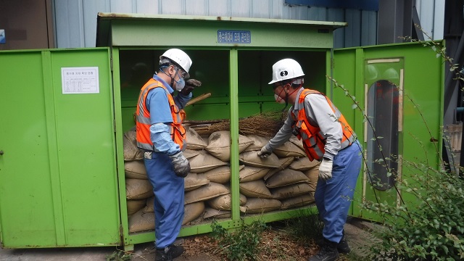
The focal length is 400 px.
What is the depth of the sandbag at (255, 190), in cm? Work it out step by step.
Endpoints: (239, 191), (269, 191)
Real size: about 32.9 cm
Apparent size = 269 - 239 = 30 px
Depth = focal length * real size / apparent size = 400 * 32.9 / 30 = 438.7 cm
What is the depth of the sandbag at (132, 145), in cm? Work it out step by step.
Endpoints: (132, 130), (133, 160)
Real size: about 29.1 cm
Apparent size = sqrt((133 - 132)^2 + (160 - 130)^2) = 30 px
Depth = focal length * real size / apparent size = 400 * 29.1 / 30 = 388.0 cm
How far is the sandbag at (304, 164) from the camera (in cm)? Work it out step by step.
Endpoints: (290, 168), (316, 160)
Real size: about 30.9 cm
Apparent size = sqrt((316 - 290)^2 + (168 - 160)^2) = 27 px
Depth = focal length * real size / apparent size = 400 * 30.9 / 27 = 457.8 cm
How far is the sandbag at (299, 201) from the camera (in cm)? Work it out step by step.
Endpoints: (280, 207), (314, 197)
Real size: about 39.9 cm
Apparent size = sqrt((314 - 280)^2 + (207 - 197)^2) = 35 px
Depth = focal length * real size / apparent size = 400 * 39.9 / 35 = 456.0 cm
